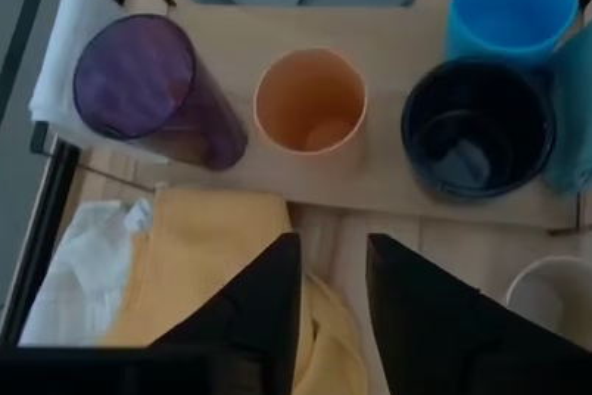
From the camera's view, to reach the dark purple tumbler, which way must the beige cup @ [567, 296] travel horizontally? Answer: left
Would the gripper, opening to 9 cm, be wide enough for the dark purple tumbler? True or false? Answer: false
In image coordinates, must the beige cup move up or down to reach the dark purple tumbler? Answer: up
